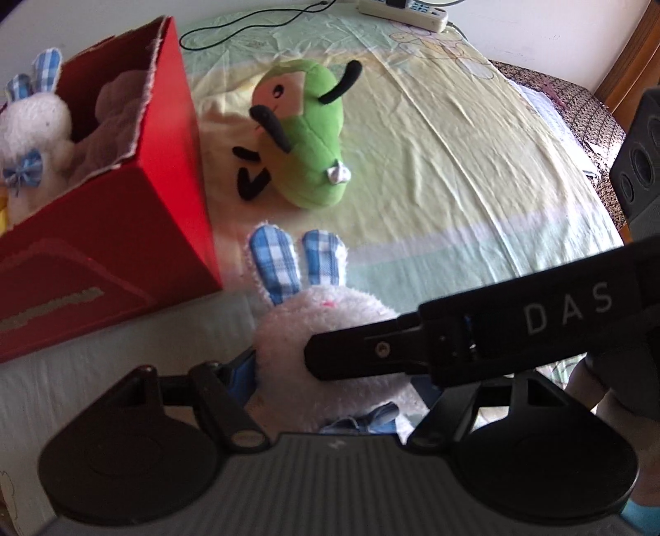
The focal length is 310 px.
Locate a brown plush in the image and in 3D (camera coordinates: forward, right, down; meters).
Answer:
(116, 107), at (0.148, -0.156, -0.116)

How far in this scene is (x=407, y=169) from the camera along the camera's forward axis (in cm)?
26.0

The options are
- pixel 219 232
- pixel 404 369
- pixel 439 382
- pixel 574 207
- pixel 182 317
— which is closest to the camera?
pixel 439 382

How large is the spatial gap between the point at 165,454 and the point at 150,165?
9.8 centimetres

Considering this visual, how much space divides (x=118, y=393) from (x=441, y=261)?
218 mm

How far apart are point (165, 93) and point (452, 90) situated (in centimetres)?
34.6

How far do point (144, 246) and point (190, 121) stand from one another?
5.78 inches

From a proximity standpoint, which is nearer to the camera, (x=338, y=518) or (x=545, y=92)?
(x=338, y=518)

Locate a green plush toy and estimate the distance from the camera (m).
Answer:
[312,136], 0.189 m

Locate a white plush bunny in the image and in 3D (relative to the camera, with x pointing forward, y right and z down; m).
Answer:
(331, 317), at (0.125, -0.004, 0.018)

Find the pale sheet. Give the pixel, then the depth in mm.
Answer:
(453, 166), 271 mm

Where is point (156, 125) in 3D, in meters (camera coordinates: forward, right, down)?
(0.108, -0.082, -0.067)

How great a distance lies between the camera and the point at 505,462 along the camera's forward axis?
0.05 meters

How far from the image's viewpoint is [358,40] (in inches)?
14.45

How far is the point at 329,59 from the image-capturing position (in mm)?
331

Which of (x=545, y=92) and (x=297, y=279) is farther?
(x=545, y=92)

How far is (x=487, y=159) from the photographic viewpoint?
281 millimetres

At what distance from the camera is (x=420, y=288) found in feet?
0.71

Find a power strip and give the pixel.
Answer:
(403,12)

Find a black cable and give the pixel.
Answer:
[247, 26]

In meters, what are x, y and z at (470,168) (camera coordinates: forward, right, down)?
(0.273, 0.129, -0.104)

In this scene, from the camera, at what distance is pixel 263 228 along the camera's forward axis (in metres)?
0.17

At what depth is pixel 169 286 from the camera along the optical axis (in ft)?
0.55
